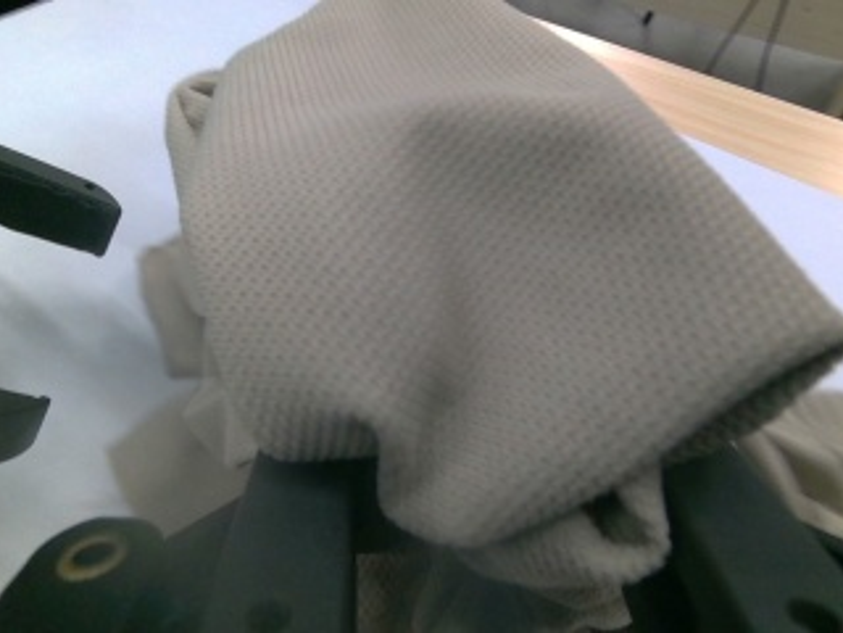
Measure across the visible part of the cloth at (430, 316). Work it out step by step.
Actual size ≈ 5.8 cm
Opposite edges: (314, 457), (623, 86)
Size in pixels = √((623 − 314)² + (457 − 86)²) = 483 px
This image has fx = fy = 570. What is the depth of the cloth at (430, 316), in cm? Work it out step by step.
Depth = focal length × actual size / size in pixels = 570 × 5.8 / 483 = 6.8 cm
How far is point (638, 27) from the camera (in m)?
1.480
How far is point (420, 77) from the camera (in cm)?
7.9
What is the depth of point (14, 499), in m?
0.171
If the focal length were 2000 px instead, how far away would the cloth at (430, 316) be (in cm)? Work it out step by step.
Depth = focal length × actual size / size in pixels = 2000 × 5.8 / 483 = 24.0 cm
